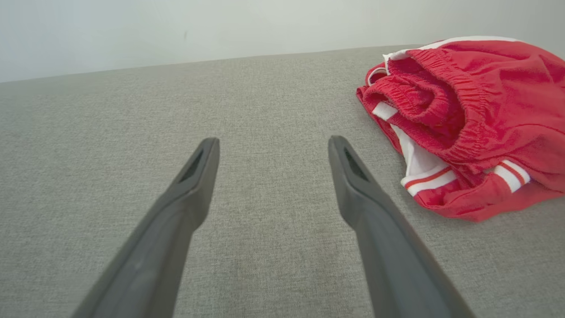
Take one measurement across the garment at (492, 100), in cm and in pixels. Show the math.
Real size ≈ 14.4 cm
Endpoints: (476, 36), (521, 208)
Apparent size = √((521 - 476)² + (208 - 36)²) = 178 px
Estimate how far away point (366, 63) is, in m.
0.391
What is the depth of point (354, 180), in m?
0.087
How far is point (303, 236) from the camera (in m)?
0.189
